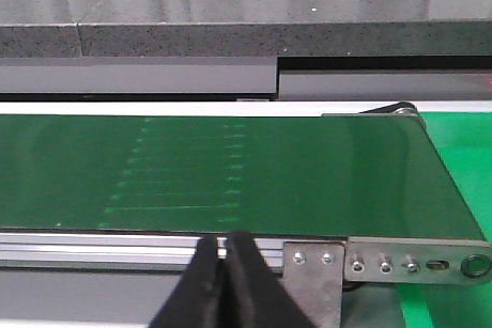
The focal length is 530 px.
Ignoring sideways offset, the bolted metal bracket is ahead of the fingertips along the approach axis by 15.0 cm.
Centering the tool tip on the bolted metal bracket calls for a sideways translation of 4.7 cm right.
